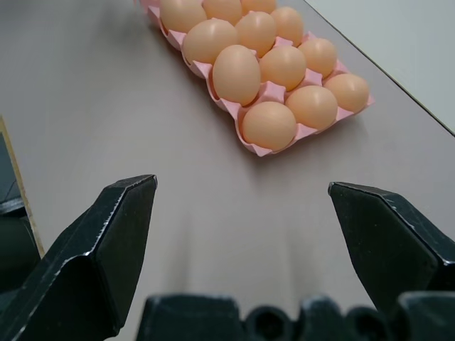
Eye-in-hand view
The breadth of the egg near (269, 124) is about 4 cm.
